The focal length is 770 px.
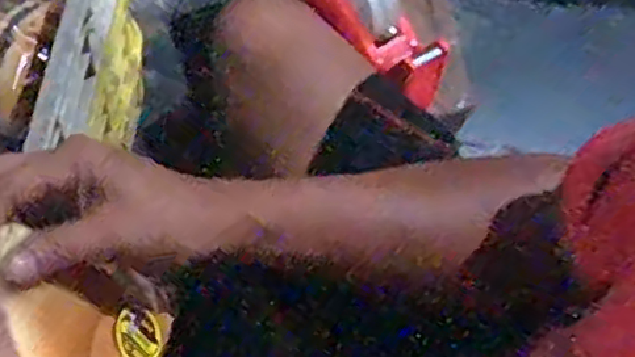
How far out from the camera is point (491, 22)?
1.181 m

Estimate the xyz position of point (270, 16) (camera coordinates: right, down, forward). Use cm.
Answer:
(-4.9, -16.3, 78.1)

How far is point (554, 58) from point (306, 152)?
558 millimetres

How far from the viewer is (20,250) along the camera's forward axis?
13.47 inches

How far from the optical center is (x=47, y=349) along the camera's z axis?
0.362m

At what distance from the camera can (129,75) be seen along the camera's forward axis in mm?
871

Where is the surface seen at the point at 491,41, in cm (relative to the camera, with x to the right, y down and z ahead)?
(24.5, -20.2, 120.3)

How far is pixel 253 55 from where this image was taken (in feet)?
2.684

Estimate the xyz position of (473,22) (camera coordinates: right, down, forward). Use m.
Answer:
(0.218, -0.226, 1.183)

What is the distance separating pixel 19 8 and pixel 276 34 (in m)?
0.259

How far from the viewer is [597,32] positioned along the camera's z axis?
48.17 inches

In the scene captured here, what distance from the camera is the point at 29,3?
67.2cm

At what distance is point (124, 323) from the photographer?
0.406 meters

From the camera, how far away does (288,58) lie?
2.620 ft
